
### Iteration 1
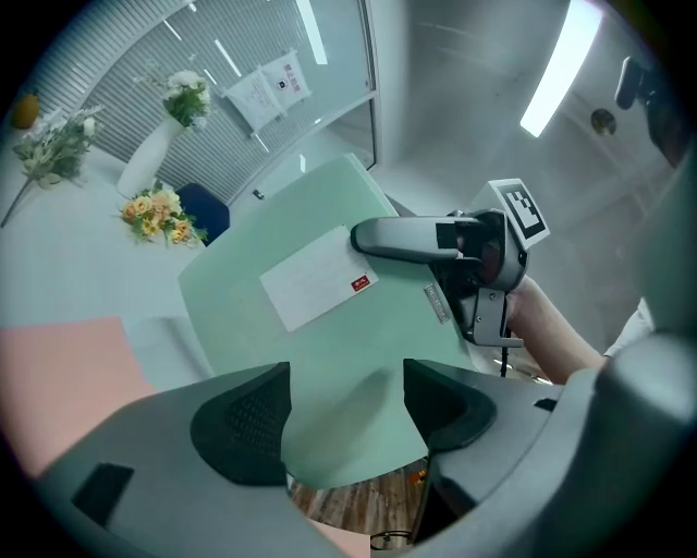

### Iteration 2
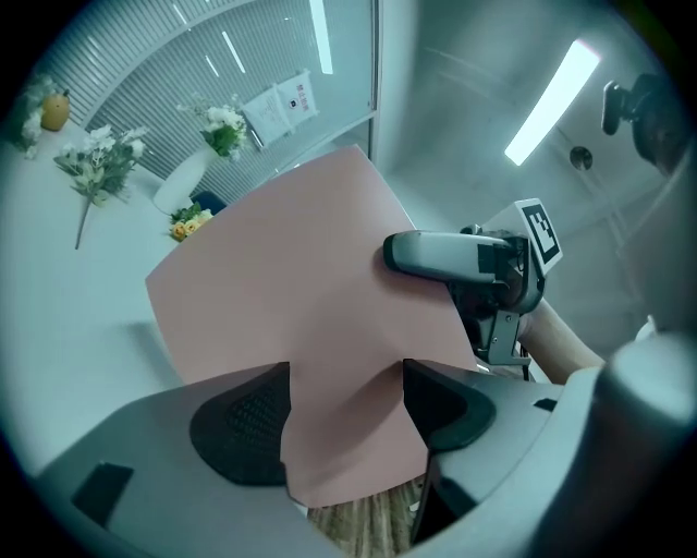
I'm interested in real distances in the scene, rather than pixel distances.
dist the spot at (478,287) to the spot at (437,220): 248.1 centimetres
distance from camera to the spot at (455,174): 204.9 centimetres
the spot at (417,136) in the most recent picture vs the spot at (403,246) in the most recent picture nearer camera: The spot at (403,246) in the most recent picture
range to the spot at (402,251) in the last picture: 9.5 centimetres
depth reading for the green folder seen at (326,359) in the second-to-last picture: 13.1 centimetres
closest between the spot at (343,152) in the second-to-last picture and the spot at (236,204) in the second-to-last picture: The spot at (236,204) in the second-to-last picture
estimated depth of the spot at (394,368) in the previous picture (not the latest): 12.8 centimetres
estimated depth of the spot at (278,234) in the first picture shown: 13.6 centimetres
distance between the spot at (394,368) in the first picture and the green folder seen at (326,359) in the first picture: 5.9 centimetres
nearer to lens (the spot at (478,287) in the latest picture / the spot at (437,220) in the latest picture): The spot at (478,287) in the latest picture
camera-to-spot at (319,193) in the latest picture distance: 10.1 centimetres
